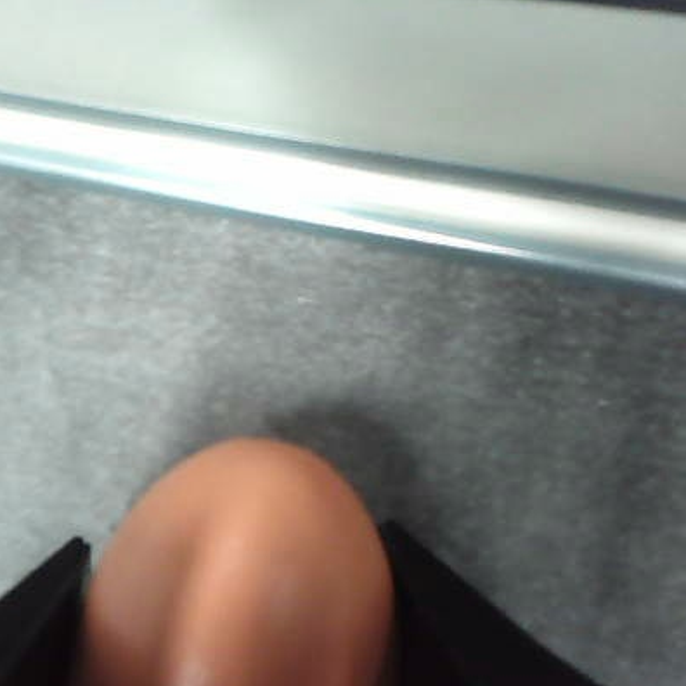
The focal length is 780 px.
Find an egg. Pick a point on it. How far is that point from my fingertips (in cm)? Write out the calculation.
Where the fingertips would meet: at (234, 555), depth ~ 12.3 cm
Egg: at (236, 629), depth ~ 8.2 cm
Ahead = object depth - fingertip depth = 8.2 - 12.3 = -4.1 cm
Right of the fingertips ~ 0.0 cm
Down from the fingertips ~ -0.2 cm
Straight-line distance = sqrt(ahead**2 + right**2 + down**2) = sqrt((-4.1)**2 + 0.0**2 + (-0.2)**2) = 4.1 cm
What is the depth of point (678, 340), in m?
0.122
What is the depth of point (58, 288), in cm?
14.8
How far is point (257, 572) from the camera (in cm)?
8.6
